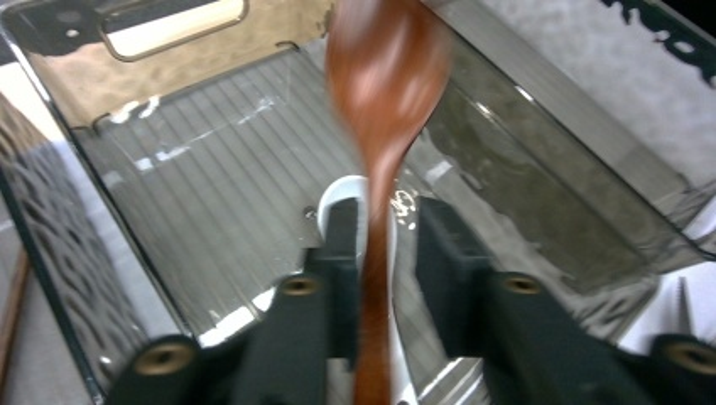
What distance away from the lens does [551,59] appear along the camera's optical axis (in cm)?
31.1

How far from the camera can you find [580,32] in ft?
0.93

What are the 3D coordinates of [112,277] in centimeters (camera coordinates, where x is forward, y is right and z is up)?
(17.4, -11.7, -3.6)

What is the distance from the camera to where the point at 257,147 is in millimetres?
232

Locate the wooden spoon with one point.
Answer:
(384, 110)

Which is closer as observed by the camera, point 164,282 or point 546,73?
point 164,282

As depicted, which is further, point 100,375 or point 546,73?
point 546,73

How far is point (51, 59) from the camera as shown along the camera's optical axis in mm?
182

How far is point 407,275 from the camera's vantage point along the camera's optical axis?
8.18 inches

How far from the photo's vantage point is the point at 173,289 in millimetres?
187

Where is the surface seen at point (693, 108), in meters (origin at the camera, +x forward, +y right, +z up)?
(0.249, 0.232, 0.064)

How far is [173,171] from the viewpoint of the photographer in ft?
0.71

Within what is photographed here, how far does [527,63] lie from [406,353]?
0.849 ft

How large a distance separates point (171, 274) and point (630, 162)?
323 millimetres

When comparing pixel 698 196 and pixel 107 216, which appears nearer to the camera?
pixel 107 216

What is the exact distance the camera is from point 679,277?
0.772 ft

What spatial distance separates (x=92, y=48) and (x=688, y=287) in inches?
15.00

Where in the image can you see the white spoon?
[343,193]

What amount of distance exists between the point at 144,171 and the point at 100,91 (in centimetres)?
5.3
